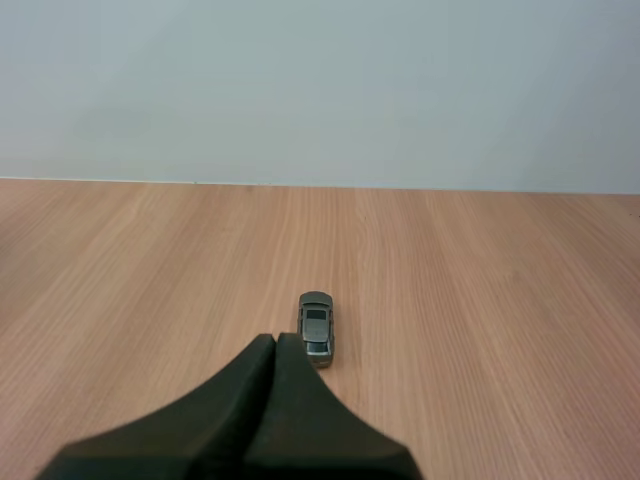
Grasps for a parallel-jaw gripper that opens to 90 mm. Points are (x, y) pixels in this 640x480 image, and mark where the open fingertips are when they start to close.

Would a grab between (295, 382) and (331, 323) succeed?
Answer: No

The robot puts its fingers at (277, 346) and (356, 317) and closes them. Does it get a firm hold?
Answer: Yes

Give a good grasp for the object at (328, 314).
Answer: [[283, 329], [348, 332]]

